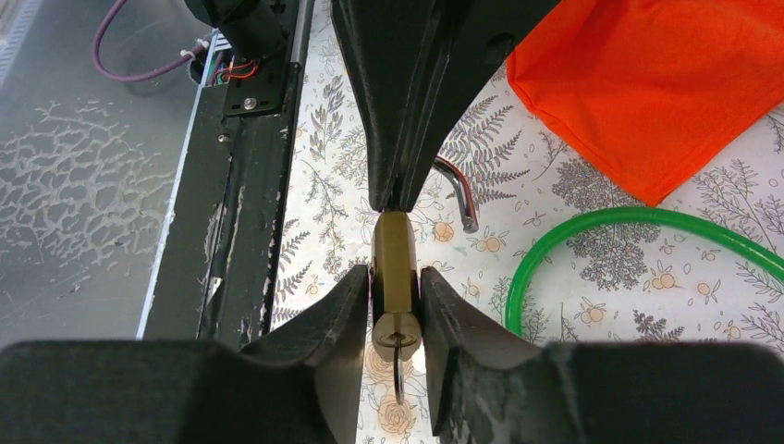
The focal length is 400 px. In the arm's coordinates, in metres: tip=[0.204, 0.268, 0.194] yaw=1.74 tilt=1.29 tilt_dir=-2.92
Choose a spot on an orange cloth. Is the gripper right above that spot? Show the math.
Orange cloth: at (646, 76)
Where the gripper would land: (393, 275)
Offset right in the picture ≈ 0.192 m
Offset up in the picture ≈ 0.215 m
Picture right, in the arm's axes = (cos(yaw), sin(yaw)) = (cos(1.74), sin(1.74)) = (-0.168, 0.986)
Picture up, in the arm's axes = (-sin(yaw), cos(yaw)) = (-0.986, -0.168)
Move = offset right * picture right + offset up * picture up = 0.192 * (-0.168, 0.986) + 0.215 * (-0.986, -0.168) = (-0.244, 0.153) m
New position = tip + move = (0.204, 0.268) + (-0.244, 0.153) = (-0.040, 0.421) m
Distance to move = sqrt((-0.244)^2 + 0.153^2) = 0.288 m
Lined up (within 0.02 m)? 0.288 >= 0.02, so no
